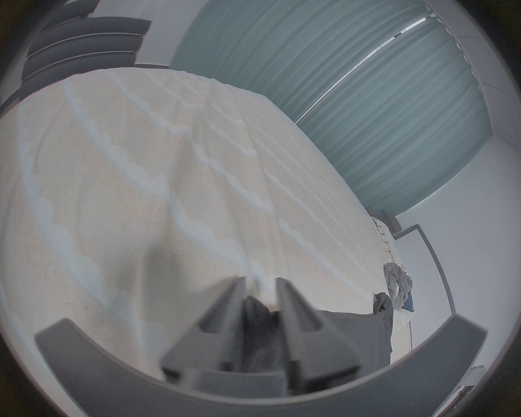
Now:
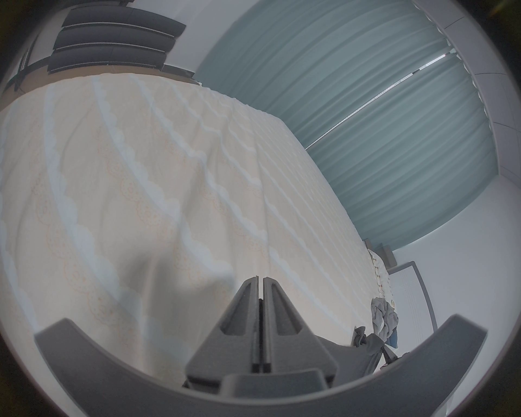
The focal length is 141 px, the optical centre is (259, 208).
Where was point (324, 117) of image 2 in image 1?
[310, 88]
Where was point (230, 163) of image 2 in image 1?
[219, 136]
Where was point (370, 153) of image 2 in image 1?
[362, 120]
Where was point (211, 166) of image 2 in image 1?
[199, 140]
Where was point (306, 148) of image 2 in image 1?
[296, 122]
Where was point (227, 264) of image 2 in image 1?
[233, 242]
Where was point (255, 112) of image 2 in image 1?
[237, 90]
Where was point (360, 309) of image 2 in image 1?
[375, 275]
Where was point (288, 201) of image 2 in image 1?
[288, 171]
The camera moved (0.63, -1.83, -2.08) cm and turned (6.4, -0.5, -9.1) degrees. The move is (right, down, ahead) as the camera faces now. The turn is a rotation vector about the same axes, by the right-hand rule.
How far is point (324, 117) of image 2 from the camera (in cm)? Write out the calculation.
Same point in image 1: (310, 88)
Lens distortion: too large to triangulate
Depth ≈ 111.9 cm
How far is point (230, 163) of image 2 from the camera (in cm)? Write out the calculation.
Same point in image 1: (219, 136)
Lens distortion: too large to triangulate
Depth ≈ 22.0 cm
